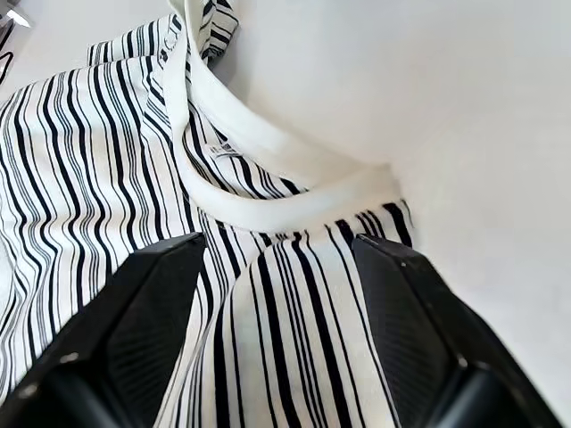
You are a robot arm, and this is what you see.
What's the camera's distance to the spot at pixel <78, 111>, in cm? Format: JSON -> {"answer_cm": 21.8}
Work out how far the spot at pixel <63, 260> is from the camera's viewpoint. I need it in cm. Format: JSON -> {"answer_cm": 18.8}
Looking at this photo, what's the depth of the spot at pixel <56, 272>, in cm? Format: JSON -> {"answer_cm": 18.7}
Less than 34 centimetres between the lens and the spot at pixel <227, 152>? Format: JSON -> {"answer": true}
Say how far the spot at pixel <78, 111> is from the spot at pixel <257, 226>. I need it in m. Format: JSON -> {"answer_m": 0.200}
